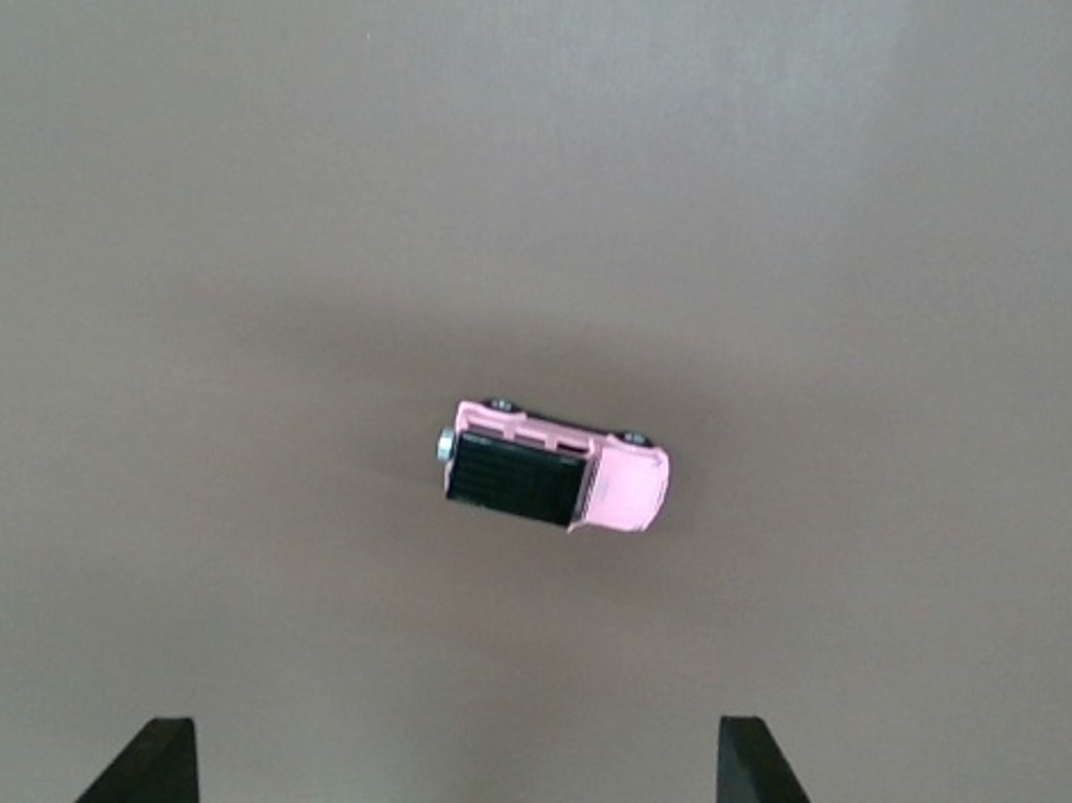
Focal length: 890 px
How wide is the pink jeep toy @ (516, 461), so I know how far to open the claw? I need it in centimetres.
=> 5.7 cm
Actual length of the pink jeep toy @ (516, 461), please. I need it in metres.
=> 0.130 m
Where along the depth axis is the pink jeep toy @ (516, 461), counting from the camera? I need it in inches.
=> 18.8 in
